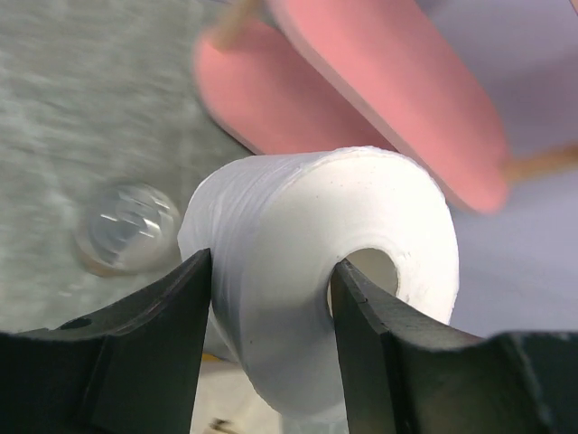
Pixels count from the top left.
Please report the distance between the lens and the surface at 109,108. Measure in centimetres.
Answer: Seen from the camera, the surface at 109,108 lies at a depth of 38.2 centimetres.
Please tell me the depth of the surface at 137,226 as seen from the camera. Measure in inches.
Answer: The surface at 137,226 is at a depth of 10.9 inches.
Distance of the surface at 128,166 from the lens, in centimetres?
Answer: Measured from the camera, the surface at 128,166 is 38.3 centimetres away.
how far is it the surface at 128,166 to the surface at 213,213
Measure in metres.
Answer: As the crow flies, the surface at 128,166 to the surface at 213,213 is 0.276 metres.
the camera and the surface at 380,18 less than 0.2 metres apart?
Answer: no
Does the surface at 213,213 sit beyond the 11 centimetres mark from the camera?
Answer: yes
